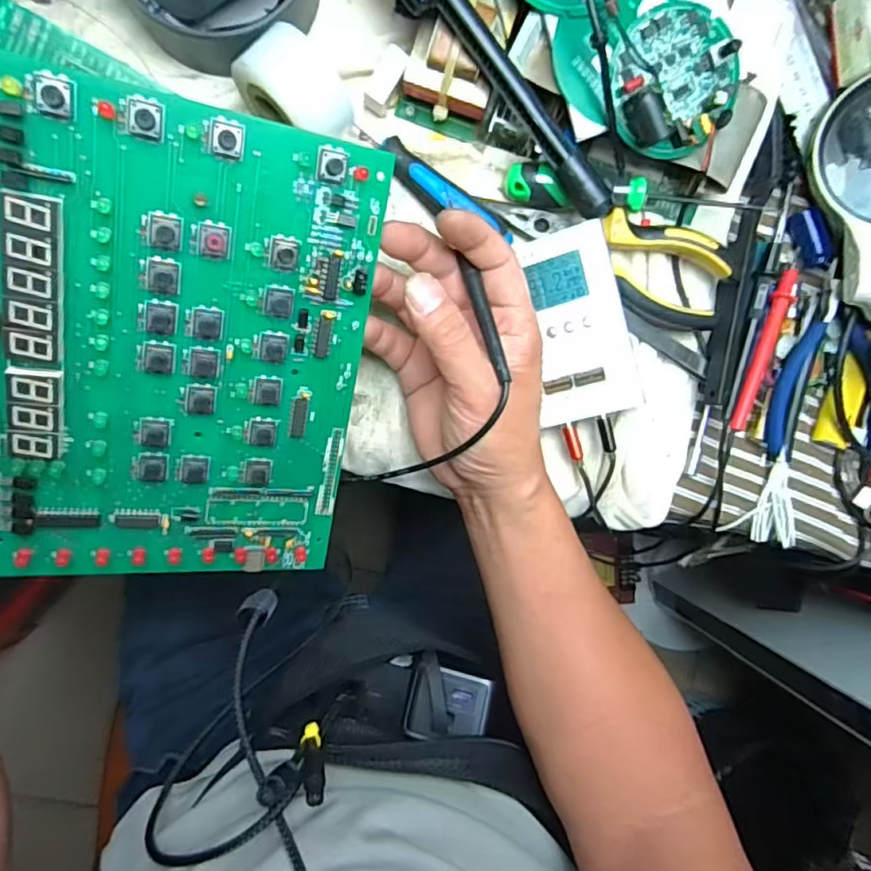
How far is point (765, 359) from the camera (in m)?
0.355
